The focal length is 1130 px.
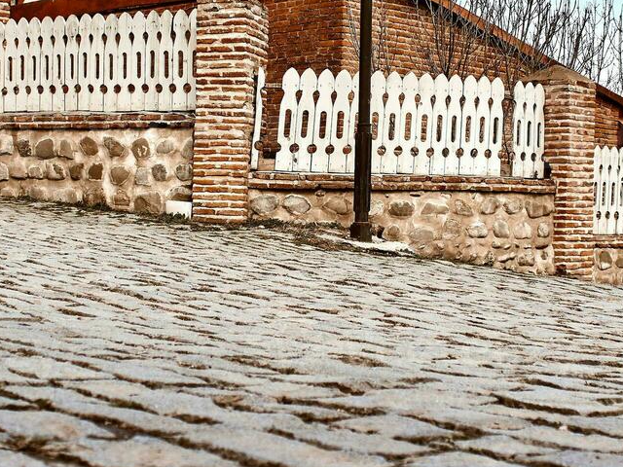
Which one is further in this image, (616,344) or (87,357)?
(616,344)

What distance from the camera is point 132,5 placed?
18.5 meters

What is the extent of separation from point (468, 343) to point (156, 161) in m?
6.40

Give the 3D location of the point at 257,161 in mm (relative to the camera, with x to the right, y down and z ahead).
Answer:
(-553, -737, 11582)

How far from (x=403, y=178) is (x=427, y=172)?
346 mm

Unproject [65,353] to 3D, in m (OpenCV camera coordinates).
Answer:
(-0.96, 0.47, 4.50)

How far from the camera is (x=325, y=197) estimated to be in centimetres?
1145

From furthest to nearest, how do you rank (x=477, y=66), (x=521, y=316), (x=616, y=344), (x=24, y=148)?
(x=477, y=66)
(x=24, y=148)
(x=521, y=316)
(x=616, y=344)

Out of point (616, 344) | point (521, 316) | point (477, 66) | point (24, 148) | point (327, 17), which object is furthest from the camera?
point (477, 66)

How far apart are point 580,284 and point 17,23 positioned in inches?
274

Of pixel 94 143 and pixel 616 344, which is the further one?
pixel 94 143

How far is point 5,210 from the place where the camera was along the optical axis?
11.7m

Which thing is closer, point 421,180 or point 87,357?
point 87,357

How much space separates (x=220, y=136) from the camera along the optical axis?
1112 cm

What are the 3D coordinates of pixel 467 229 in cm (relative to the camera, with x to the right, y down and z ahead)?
(164, -5, 1179)

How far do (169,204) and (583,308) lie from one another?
187 inches

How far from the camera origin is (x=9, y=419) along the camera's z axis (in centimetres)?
317

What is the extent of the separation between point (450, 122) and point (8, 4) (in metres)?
5.65

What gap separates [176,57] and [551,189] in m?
4.33

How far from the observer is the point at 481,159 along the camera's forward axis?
39.1 feet

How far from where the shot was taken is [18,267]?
769 centimetres

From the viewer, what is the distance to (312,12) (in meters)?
17.3

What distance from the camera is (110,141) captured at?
39.3ft
